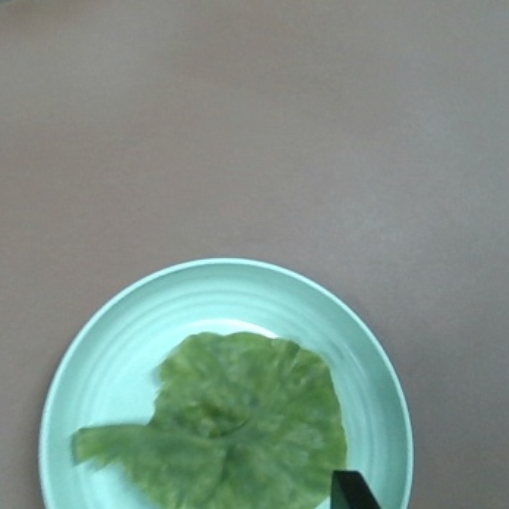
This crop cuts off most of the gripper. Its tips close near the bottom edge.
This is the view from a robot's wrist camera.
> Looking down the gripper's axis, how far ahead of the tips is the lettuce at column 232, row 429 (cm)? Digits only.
14.7
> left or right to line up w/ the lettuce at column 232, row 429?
right
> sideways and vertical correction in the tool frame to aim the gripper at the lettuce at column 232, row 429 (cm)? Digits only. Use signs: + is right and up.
2.8, -3.2
